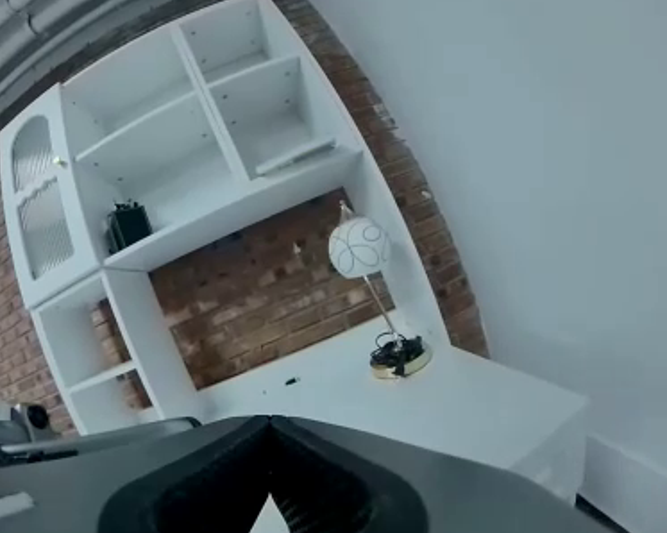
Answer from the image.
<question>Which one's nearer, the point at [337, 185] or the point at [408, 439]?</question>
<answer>The point at [408, 439]</answer>
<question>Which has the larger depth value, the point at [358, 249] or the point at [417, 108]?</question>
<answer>The point at [417, 108]</answer>
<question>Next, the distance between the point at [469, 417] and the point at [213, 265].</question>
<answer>About 808 millimeters</answer>
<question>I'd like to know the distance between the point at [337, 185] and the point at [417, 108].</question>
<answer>About 378 millimeters</answer>
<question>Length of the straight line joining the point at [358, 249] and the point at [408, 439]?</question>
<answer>About 347 millimeters</answer>
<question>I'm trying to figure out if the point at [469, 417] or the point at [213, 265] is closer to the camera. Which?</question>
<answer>The point at [469, 417]</answer>
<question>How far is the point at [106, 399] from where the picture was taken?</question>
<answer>About 598 millimeters</answer>
